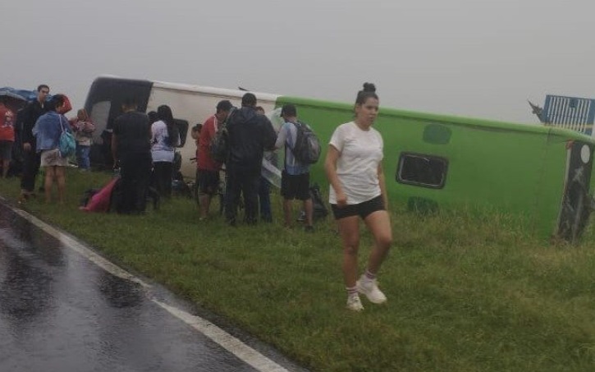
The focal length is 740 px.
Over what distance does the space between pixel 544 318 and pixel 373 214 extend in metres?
1.63

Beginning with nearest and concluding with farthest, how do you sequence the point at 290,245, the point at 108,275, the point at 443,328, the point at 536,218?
the point at 443,328 < the point at 108,275 < the point at 290,245 < the point at 536,218

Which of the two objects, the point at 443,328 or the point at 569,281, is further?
the point at 569,281

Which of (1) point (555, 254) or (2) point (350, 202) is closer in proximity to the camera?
(2) point (350, 202)

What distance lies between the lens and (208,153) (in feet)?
34.9

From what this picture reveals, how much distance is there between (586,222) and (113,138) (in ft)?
25.0

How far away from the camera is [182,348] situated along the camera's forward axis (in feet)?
16.7

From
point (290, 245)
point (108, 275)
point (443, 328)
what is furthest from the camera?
point (290, 245)

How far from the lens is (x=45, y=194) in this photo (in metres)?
12.2

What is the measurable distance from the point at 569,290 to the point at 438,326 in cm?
231

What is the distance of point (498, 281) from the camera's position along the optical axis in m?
7.67

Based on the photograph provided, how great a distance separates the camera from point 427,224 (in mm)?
11062

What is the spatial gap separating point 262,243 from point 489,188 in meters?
5.01

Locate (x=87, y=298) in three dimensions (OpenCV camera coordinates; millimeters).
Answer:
(-1790, 958, 6328)

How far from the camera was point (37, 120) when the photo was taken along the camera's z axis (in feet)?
39.0

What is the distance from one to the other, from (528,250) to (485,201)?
269 centimetres

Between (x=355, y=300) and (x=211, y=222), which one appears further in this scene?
(x=211, y=222)

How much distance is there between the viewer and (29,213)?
11.0 metres

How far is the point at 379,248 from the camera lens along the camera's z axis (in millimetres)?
6141

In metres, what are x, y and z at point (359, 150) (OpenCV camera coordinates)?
(0.52, -0.29, 6.16)

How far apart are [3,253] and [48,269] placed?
993 mm

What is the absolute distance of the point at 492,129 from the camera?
1252 centimetres

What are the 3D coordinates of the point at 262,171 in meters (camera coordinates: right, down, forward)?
(-0.53, -0.22, 11.14)
